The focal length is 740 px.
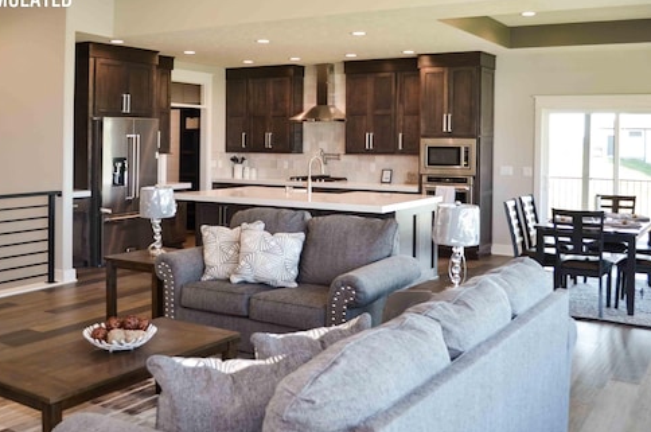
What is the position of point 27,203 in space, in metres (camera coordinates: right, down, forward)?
(-3.15, -0.13, 7.91)

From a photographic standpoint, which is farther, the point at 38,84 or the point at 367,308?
the point at 38,84

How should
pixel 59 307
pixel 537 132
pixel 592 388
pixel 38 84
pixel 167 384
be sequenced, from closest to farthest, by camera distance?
pixel 167 384 → pixel 592 388 → pixel 59 307 → pixel 38 84 → pixel 537 132

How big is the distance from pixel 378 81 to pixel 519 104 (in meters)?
1.90

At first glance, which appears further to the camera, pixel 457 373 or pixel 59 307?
pixel 59 307

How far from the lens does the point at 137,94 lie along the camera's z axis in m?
8.73

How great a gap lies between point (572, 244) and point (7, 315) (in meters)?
4.69

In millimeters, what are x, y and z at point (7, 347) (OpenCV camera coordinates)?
(-2172, 900, 5127)

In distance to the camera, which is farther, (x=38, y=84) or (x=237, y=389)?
(x=38, y=84)

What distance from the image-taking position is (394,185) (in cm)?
1002

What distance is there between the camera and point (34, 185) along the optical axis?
7.74 m

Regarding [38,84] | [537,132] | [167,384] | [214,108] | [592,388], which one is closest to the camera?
[167,384]

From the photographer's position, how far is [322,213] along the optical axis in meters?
6.64

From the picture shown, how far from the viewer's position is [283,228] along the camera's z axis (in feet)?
17.3

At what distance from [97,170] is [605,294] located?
5497 mm

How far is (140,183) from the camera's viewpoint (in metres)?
8.77

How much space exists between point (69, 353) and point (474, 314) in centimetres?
192

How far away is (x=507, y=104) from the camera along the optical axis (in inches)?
375

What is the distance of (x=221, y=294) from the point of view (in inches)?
189

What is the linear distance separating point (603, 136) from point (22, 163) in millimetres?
6773

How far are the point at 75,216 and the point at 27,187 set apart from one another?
59cm

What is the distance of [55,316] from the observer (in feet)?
19.8

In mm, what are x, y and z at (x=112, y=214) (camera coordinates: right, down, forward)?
(-2410, -16, 8437)
